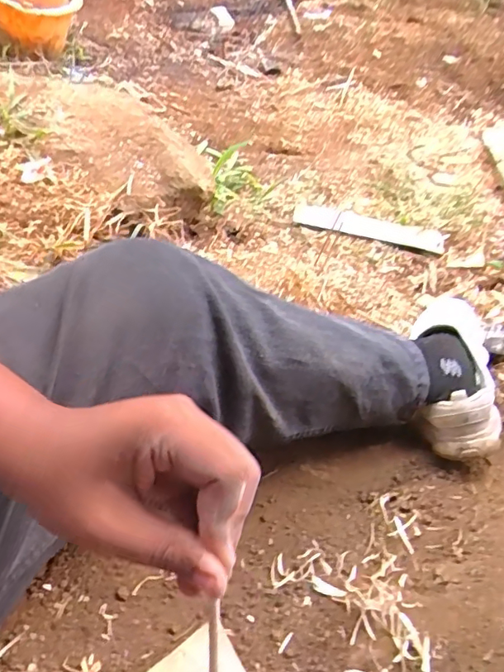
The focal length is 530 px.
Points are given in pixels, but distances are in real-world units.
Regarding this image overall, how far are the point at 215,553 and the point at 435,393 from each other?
1.528 feet

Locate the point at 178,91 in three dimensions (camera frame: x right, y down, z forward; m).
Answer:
(-0.251, -0.839, 1.803)

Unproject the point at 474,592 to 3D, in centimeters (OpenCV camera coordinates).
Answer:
(22.0, 25.3, 51.9)

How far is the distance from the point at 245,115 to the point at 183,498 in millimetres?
1738

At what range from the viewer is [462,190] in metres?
1.607

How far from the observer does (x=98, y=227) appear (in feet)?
2.594

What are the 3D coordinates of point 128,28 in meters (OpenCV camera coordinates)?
(-0.550, -1.369, 2.342)

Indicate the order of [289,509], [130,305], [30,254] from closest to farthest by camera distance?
[130,305] < [289,509] < [30,254]

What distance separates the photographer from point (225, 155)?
1.361 metres

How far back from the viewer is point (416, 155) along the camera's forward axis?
5.978 feet

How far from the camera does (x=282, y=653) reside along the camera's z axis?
450mm

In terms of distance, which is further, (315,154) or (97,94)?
(315,154)

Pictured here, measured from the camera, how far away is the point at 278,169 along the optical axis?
139.7 centimetres

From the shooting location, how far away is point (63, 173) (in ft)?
2.800

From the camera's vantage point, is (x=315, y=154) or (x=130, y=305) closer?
(x=130, y=305)

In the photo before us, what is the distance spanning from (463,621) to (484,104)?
2.451 metres

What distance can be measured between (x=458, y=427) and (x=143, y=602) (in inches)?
16.06

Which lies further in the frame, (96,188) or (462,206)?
(462,206)

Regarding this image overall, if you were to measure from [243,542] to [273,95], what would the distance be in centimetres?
194.0

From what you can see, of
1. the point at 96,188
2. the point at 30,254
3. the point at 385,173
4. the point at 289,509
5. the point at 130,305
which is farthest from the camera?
the point at 385,173

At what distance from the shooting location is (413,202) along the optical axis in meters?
1.414

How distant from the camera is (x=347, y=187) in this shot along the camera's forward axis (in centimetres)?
140.1

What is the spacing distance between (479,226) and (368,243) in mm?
341
